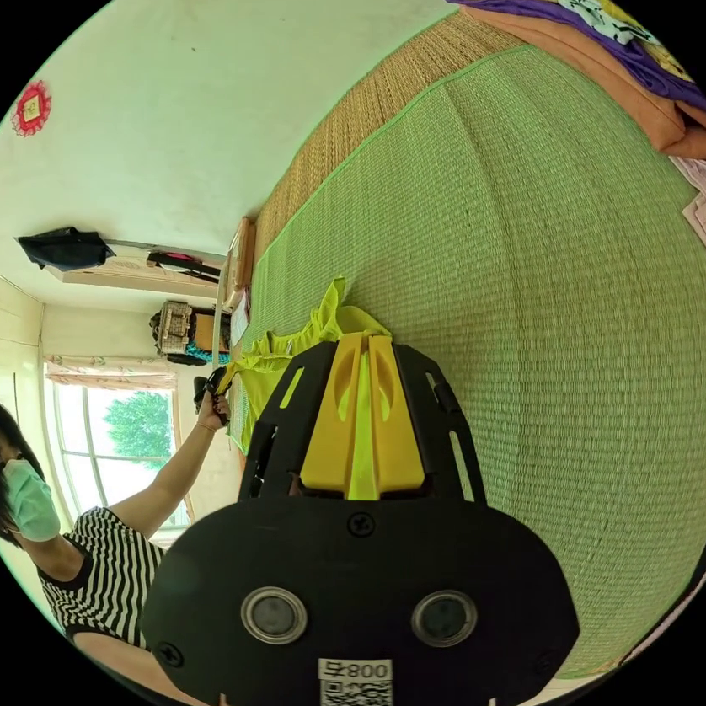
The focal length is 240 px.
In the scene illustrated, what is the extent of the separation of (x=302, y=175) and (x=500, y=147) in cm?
64.6

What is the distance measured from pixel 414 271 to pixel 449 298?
0.064 m

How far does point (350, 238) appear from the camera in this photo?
39.7cm

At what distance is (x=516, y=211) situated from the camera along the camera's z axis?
17.0 centimetres

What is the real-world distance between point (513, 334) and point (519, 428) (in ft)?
0.279

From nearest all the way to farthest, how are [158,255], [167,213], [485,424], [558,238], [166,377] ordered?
[558,238], [485,424], [167,213], [158,255], [166,377]

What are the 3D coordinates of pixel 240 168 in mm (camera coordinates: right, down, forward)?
(-473, -744, 732)

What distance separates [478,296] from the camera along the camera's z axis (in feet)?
0.692

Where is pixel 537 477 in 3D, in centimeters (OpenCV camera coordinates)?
(16.2, 11.3, 15.6)

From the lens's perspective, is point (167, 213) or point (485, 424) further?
point (167, 213)

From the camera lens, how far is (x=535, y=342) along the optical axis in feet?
0.550

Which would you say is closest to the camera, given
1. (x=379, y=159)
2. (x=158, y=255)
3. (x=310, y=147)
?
(x=379, y=159)

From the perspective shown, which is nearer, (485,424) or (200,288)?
(485,424)

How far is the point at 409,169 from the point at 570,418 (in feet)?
1.193

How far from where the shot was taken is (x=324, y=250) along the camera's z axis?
471mm

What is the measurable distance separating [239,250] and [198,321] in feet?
7.482

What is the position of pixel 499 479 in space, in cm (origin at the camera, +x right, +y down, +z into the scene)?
(13.9, 12.4, 18.5)

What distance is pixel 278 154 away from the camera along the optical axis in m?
0.688

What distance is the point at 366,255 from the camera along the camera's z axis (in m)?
0.359

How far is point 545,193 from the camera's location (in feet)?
0.469

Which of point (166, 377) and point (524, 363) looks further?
point (166, 377)

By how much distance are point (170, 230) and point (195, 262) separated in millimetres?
372

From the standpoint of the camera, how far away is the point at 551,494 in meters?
0.142
